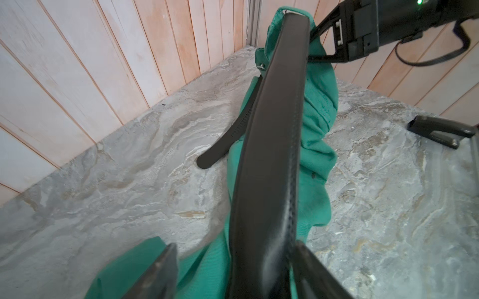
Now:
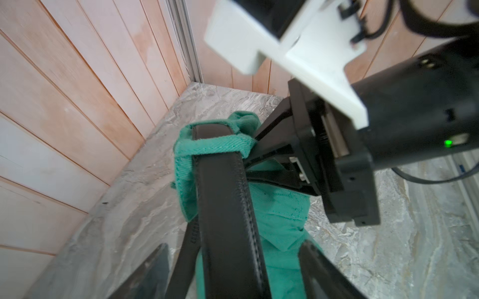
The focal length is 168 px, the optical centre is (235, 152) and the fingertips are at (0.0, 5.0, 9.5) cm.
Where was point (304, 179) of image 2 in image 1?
[340, 43]
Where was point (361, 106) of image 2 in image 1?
out of view
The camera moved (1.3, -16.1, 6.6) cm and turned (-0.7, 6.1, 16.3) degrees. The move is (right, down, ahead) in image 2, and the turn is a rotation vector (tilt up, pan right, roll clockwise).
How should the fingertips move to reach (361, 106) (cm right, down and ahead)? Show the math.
Match in image 1: out of view, so can't triangulate
Estimated depth ~ 8.1 cm
Right of the camera = (x - centre x) * depth / focal length = (361 - 235) * 8.1 / 168 = 6.1 cm
Down from the camera = (y - centre y) * depth / focal length = (106 - 152) * 8.1 / 168 = -2.2 cm
From the fingertips = (right, down, depth) - fingertips = (6.1, -2.2, 8.1) - (0.0, 5.0, 9.5) = (6.1, -7.2, -1.4) cm
Between the fingers? no
